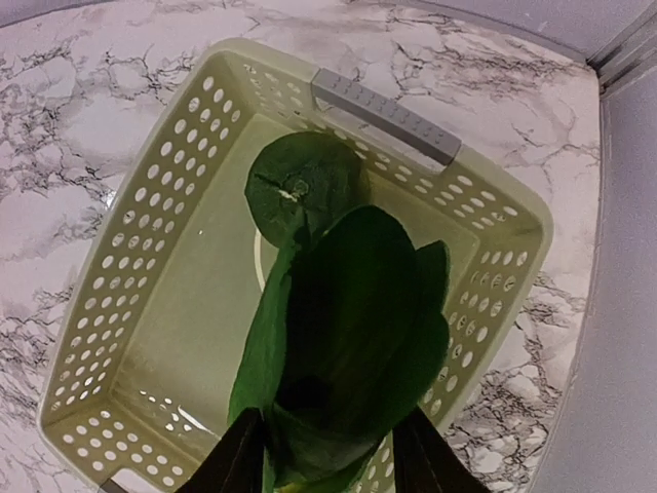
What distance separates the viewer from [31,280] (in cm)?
26.4

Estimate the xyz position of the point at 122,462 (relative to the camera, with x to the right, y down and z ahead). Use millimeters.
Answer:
(-142, 157, 194)

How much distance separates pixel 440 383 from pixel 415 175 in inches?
4.73

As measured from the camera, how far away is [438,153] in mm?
162

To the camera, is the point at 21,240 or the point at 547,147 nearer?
the point at 547,147

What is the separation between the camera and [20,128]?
27.7cm

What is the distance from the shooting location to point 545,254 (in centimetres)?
15.1

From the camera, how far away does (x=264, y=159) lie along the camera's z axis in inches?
7.63

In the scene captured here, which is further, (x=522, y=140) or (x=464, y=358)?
(x=522, y=140)

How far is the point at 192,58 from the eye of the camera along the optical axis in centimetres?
26.1

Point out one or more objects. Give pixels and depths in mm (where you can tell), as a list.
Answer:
- green leafy vegetable (349, 309)
- basket (384, 103): 161 mm

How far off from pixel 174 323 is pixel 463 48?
314 mm

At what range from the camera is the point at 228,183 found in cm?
24.9

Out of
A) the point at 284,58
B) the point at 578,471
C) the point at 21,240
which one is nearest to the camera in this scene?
the point at 284,58

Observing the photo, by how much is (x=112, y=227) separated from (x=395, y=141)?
0.170 meters

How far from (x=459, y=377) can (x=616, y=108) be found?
11.52 inches

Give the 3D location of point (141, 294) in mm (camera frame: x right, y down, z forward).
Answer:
(-130, 36, 234)

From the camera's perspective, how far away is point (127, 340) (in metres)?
0.245
